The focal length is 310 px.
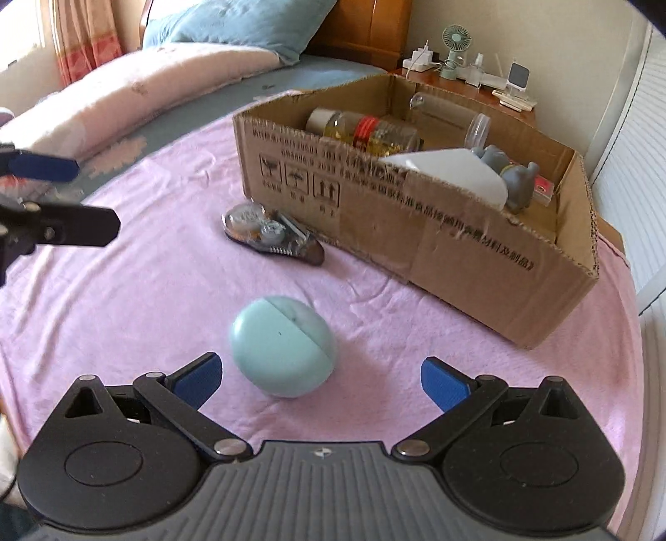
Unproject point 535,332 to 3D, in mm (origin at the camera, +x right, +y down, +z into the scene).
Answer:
(125, 28, 151)

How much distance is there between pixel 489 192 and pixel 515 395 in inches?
6.22

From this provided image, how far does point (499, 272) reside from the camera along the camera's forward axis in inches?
5.75

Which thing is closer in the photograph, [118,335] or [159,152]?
[118,335]

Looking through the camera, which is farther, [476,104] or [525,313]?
[476,104]

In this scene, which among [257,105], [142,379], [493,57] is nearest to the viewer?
[142,379]

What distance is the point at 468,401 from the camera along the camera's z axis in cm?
7.4

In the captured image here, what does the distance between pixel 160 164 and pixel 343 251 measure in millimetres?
240

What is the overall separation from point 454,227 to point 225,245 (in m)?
0.16

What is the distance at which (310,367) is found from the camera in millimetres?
146

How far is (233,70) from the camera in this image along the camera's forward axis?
0.68m

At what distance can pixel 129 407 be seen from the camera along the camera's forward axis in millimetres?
75

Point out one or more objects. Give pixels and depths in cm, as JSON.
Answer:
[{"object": "teal egg-shaped case", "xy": [283, 348], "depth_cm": 14.9}, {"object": "cardboard box", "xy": [458, 246], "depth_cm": 15.4}, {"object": "pink cloth", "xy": [125, 312], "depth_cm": 18.1}]

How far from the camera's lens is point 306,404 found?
153 mm

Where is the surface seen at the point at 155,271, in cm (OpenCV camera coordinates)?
(-12.4, -1.1, 20.4)

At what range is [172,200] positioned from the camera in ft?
0.83

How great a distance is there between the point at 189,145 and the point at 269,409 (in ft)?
1.04

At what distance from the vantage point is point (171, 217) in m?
0.24
